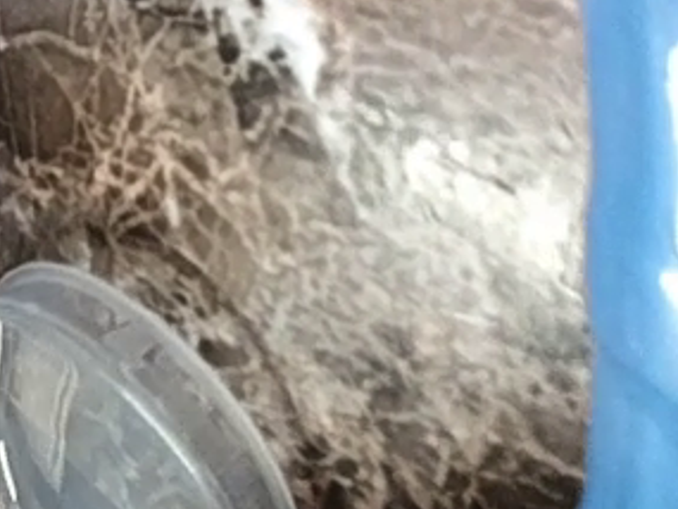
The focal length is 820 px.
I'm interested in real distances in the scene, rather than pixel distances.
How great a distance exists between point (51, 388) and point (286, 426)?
3.7 cm

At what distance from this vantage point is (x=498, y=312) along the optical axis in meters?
0.077

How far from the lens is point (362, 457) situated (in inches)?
3.57

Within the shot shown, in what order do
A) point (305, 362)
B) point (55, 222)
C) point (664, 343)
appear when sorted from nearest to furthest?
point (664, 343) → point (305, 362) → point (55, 222)

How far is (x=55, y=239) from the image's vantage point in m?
0.113

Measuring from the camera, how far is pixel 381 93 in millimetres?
79

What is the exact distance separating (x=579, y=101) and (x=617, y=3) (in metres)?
0.025

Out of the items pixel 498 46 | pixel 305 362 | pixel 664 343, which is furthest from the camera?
pixel 305 362

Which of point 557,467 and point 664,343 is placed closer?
point 664,343

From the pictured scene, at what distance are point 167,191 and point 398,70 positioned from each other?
0.036 m

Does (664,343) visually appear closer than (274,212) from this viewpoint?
Yes

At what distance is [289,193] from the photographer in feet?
0.287

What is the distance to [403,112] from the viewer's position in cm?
7.8

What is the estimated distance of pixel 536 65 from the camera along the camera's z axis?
69 mm

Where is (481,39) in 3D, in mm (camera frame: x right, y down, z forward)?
(13, -19, 71)

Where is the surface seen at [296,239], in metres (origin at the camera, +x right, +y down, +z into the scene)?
(-0.005, -0.002, 0.089)

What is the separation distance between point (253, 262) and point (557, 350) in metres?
0.036

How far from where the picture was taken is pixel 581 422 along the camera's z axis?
7.5 cm

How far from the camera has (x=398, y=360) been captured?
85mm

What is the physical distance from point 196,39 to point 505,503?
0.061 m

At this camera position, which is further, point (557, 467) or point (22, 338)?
point (22, 338)

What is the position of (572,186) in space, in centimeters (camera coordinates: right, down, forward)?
(2.1, -0.6, 7.0)
